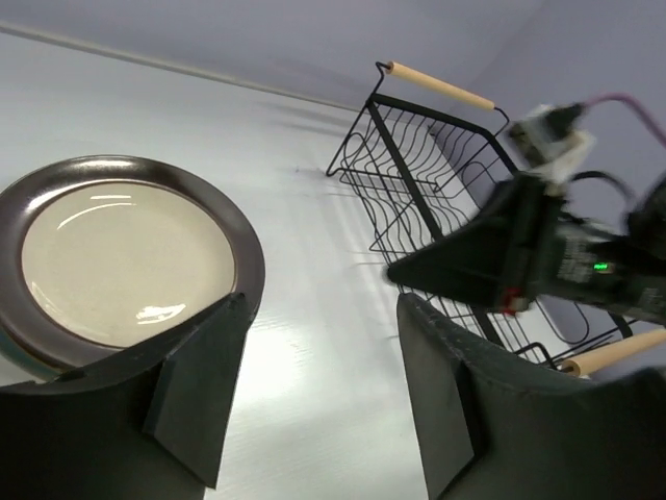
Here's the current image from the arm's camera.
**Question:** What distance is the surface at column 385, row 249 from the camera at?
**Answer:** Approx. 629mm

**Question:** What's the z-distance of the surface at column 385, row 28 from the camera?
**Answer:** Approx. 757mm

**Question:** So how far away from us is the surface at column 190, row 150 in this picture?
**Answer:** Approx. 545mm

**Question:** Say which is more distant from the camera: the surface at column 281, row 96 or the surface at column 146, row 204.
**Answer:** The surface at column 281, row 96

